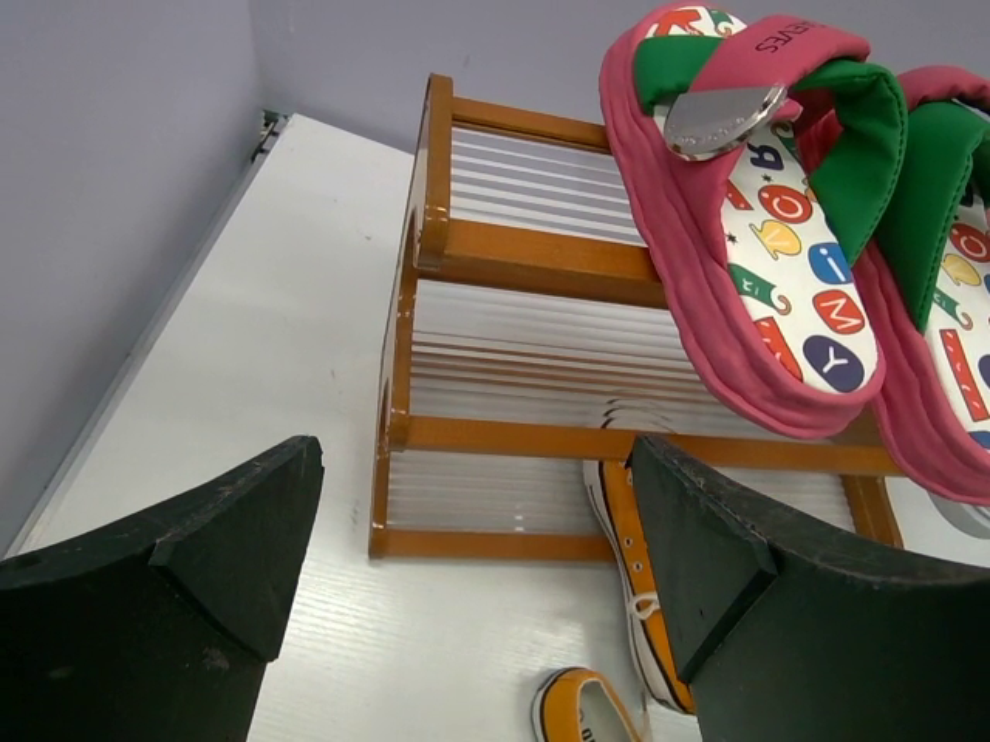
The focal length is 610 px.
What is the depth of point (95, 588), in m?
0.068
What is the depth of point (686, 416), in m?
0.608
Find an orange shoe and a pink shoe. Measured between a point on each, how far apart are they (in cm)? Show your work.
Orange shoe: pixel (579, 707), depth ≈ 40.8 cm
Pink shoe: pixel (751, 262), depth ≈ 25.5 cm
Gap across the image ≈ 27.7 cm
Depth gap = 40.8 − 25.5 = 15.3 cm
Total distance = √(gap across the image² + depth gap²) = √(27.7² + 15.3²) = 31.6 cm
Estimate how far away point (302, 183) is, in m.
0.627
